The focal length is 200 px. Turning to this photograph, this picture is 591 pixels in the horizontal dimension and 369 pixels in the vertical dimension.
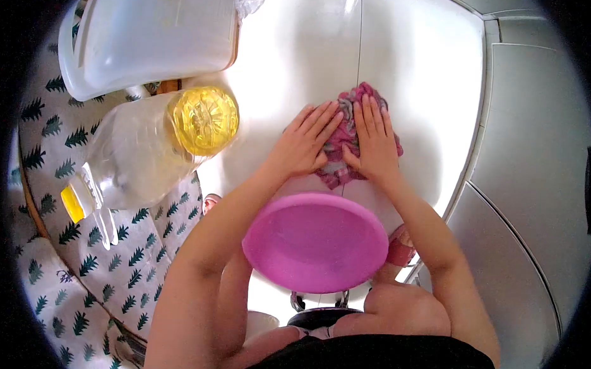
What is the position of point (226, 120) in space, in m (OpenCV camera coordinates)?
(-0.145, -0.134, 0.371)

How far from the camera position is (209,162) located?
1.480ft

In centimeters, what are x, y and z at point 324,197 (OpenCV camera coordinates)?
(5.4, 2.4, 36.0)

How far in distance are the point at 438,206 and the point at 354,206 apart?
0.284 meters

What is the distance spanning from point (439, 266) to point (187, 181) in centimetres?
56.9

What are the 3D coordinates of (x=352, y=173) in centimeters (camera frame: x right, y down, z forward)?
(12.5, -2.5, 41.4)

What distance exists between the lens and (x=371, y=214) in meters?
0.347

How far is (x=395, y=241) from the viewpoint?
1.566ft

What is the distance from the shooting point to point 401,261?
0.470 meters

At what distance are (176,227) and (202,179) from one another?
14.7 cm

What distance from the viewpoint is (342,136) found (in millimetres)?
367

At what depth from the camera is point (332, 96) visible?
34.3 cm

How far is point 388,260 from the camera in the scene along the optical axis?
19.12 inches

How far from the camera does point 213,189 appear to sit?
1.626 ft

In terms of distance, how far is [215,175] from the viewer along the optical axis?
469mm
